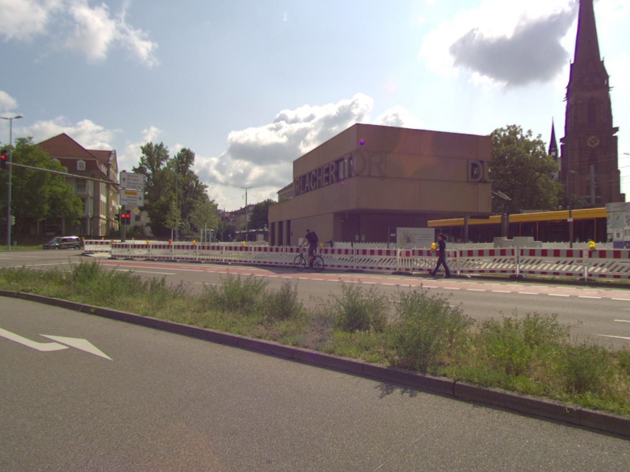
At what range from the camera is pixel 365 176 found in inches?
979

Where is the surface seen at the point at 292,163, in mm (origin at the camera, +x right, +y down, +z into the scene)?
(-1829, -5857, 37022)

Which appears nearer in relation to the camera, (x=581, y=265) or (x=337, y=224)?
(x=581, y=265)

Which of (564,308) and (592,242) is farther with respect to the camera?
(592,242)

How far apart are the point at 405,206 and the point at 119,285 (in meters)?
18.8

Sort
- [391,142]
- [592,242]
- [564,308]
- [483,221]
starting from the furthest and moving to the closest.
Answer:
[483,221] → [391,142] → [592,242] → [564,308]

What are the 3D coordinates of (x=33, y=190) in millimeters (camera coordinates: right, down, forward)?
(-48204, -7594, 76841)

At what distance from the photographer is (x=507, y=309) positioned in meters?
9.59

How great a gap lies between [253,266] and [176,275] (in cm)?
636

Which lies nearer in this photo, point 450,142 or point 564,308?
point 564,308

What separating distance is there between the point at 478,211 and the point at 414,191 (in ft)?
14.9

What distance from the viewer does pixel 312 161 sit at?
3191 cm

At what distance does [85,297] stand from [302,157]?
84.0 ft

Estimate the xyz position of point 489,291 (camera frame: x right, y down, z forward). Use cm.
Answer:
(488, 151, 1265)

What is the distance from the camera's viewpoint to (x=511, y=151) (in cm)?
7042

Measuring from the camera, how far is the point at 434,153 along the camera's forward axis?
26.3m

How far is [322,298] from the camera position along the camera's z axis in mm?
11458

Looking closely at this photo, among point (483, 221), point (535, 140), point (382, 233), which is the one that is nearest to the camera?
point (382, 233)

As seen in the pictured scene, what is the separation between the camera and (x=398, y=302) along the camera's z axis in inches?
423

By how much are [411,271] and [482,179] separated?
11.7m

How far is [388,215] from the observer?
2868 cm

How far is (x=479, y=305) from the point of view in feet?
32.7

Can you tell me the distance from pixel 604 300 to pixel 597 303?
0.41m
